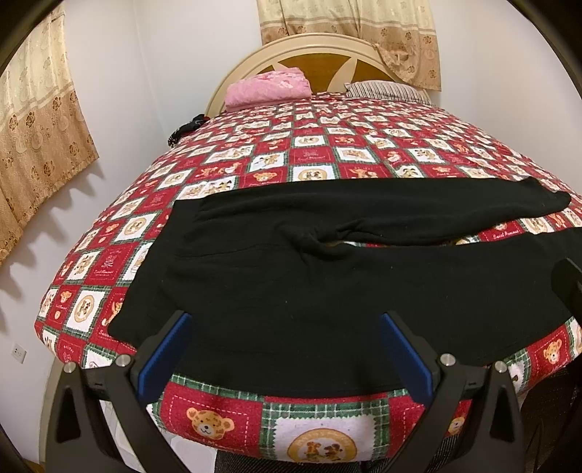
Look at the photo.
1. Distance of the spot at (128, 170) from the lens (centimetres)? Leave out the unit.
131.0
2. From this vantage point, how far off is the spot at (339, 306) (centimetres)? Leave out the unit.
18.2
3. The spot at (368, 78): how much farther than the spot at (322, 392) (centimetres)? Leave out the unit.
111.1
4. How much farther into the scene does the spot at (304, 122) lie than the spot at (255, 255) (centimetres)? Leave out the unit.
46.9
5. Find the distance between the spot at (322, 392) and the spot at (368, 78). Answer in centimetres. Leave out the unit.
190.1
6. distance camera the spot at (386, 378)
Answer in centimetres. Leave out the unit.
13.4
